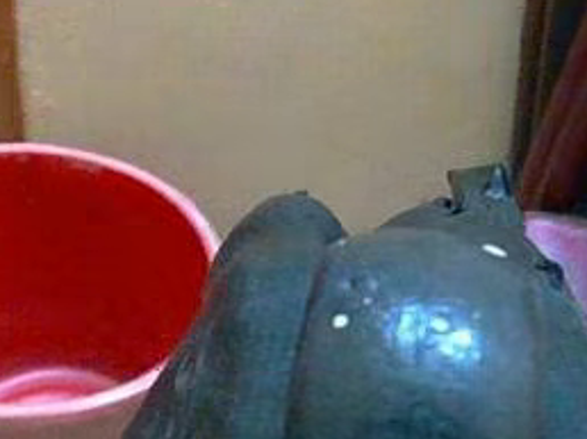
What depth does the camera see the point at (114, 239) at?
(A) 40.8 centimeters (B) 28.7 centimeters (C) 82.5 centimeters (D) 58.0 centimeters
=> C
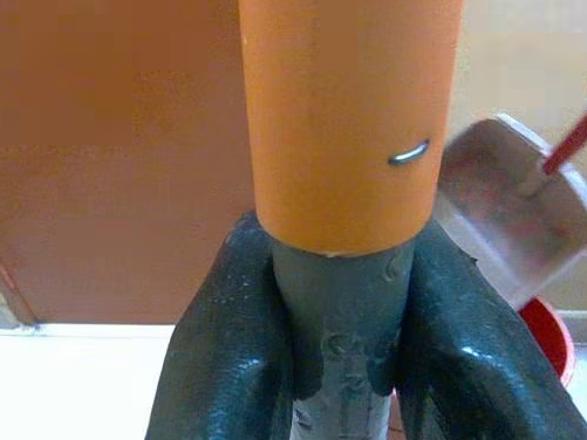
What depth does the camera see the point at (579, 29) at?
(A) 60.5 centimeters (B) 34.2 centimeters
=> A
